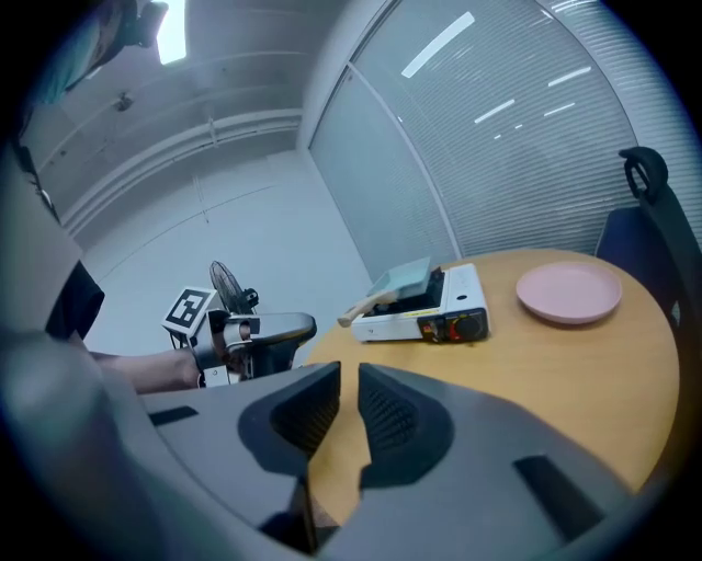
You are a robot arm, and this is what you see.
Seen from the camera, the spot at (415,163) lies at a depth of 881 mm.
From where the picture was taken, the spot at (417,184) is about 951 mm away.
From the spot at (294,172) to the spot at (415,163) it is 1560 mm.
